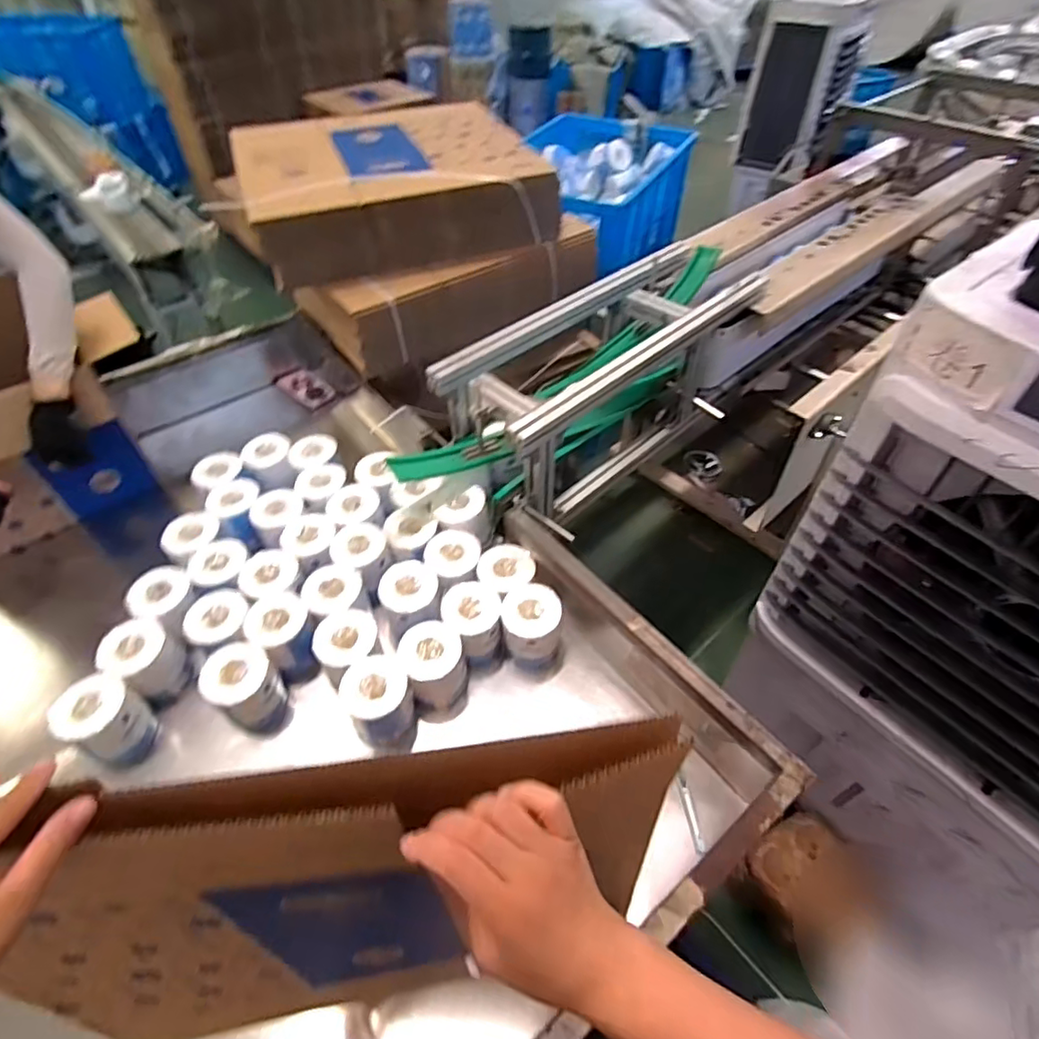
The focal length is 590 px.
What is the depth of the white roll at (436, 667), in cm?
95.8
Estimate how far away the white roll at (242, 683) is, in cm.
93.5
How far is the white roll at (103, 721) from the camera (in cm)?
89.3
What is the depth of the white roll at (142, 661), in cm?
95.1
